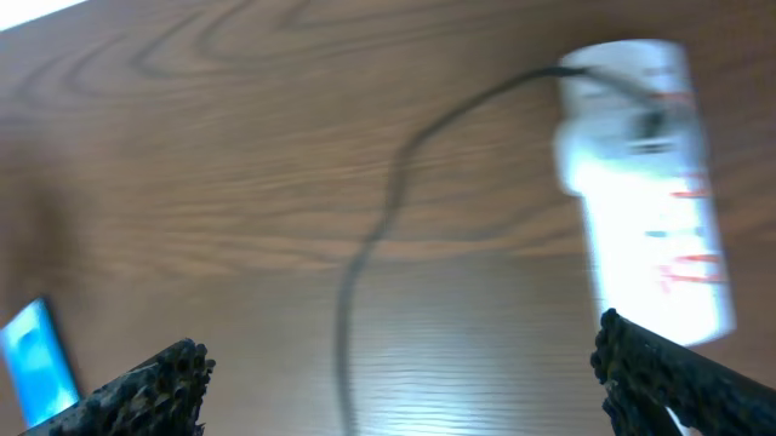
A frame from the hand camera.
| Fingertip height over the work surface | 8.9 inches. |
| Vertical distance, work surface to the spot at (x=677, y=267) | 1.0 inches. |
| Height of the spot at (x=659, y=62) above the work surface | 0.9 inches. |
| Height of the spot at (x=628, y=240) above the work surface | 1.0 inches. |
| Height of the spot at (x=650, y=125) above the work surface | 2.4 inches. |
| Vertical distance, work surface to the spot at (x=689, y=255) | 1.0 inches. |
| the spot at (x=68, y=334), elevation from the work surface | 0.0 inches. |
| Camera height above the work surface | 12.6 inches. |
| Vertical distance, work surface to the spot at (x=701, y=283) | 0.9 inches. |
